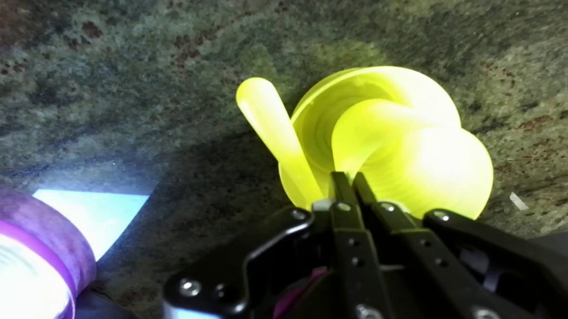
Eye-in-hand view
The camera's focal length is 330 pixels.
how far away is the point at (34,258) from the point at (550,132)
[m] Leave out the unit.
0.45
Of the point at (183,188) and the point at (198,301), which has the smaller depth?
point at (198,301)
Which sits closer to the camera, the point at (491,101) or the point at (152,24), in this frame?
point at (152,24)
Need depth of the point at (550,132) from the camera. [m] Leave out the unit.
0.27
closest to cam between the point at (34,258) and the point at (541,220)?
point at (34,258)
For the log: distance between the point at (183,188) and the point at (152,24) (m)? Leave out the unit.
0.13
